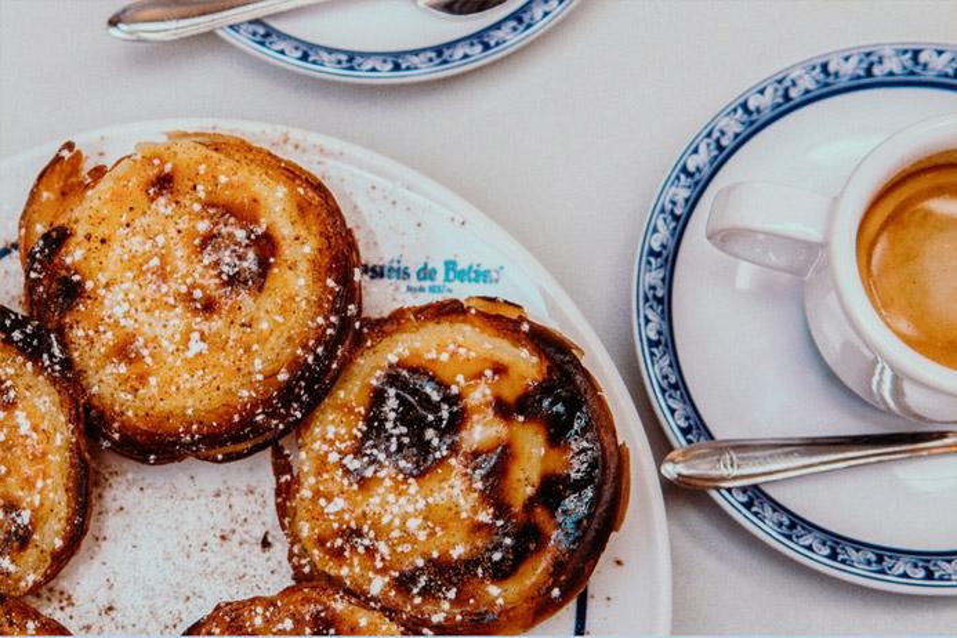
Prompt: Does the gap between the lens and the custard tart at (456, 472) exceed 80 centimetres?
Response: no

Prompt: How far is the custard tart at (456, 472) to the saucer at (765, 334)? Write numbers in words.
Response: eight centimetres

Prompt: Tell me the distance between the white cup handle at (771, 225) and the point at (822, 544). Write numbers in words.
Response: eight centimetres

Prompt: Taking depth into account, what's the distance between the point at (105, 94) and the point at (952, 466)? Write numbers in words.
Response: twenty-three centimetres

